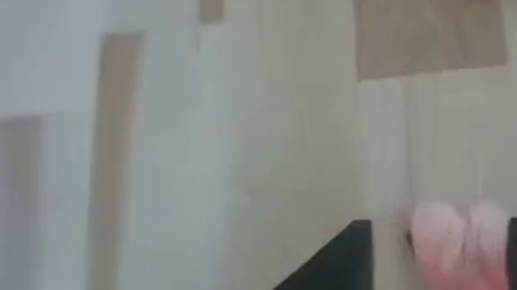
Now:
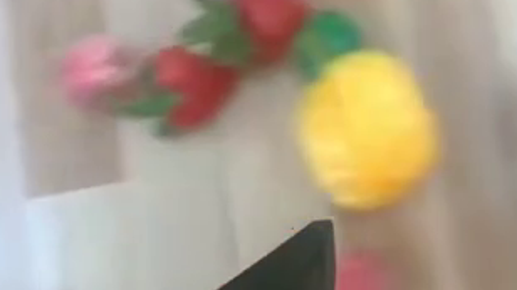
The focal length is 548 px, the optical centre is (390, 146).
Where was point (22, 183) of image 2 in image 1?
[355, 60]
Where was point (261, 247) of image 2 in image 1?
out of view
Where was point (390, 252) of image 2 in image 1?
out of view
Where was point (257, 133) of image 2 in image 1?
out of view
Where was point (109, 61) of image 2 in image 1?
out of view
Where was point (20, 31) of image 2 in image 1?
out of view
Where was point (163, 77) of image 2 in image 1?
out of view
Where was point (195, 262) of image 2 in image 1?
out of view
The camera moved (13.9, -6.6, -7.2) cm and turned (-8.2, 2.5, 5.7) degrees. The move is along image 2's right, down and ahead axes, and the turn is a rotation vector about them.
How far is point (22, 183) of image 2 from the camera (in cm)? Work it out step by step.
Match in image 1: (355, 60)
Lens distortion: small
Corrected for the turn = (355, 60) rotated by (8.2, -2.5, -5.7) degrees = (317, -18)
Disparity in x = 317 - 22 = 295 px
Pixels from centre = 317 - 390 = -73 px
Depth = (focal length × move right - pixels from centre × move ahead) / disparity = (548 × 13.9 - (-73) × (-7.2)) / 295 = (7617.2 - 525.6) / 295 = 7091.6 / 295 = 24.0 cm
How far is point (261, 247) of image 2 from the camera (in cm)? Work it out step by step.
Match in image 1: out of view, so can't triangulate
Depth by eye ≈ 22.7 cm
